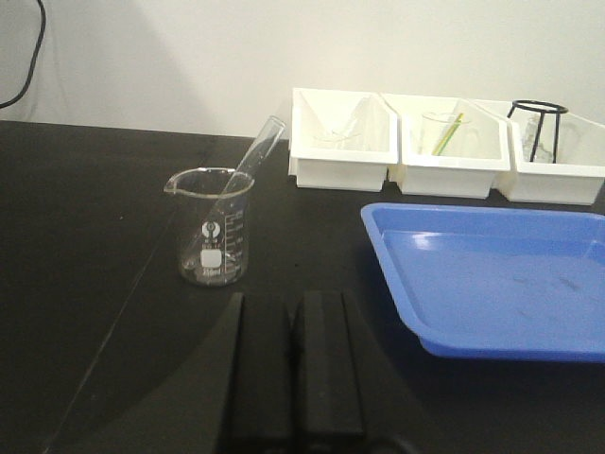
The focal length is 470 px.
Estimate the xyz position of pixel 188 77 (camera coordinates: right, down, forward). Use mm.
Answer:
(-197, -252, 902)

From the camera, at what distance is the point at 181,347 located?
372 mm

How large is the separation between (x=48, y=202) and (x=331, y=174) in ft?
1.25

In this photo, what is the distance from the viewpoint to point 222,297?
43.7cm

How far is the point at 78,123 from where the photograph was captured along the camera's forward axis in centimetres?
94.1

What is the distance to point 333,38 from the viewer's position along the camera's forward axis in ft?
2.85

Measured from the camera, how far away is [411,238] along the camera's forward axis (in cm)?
56.6

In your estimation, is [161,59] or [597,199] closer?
[597,199]

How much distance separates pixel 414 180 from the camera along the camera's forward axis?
69.1 cm

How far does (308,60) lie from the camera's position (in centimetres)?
88.6

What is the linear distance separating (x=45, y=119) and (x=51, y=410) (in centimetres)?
77.4

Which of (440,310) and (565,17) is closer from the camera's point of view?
(440,310)

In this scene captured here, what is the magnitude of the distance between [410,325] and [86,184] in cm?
50.1

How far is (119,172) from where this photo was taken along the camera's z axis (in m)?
0.72

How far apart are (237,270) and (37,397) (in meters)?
0.20

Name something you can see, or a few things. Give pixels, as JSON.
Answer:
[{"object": "glass beaker", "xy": [214, 232]}]

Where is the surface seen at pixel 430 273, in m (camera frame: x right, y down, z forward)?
(0.147, 0.069, 0.493)

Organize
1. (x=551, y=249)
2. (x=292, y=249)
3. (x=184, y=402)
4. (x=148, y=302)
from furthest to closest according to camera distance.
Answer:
(x=551, y=249) → (x=292, y=249) → (x=148, y=302) → (x=184, y=402)
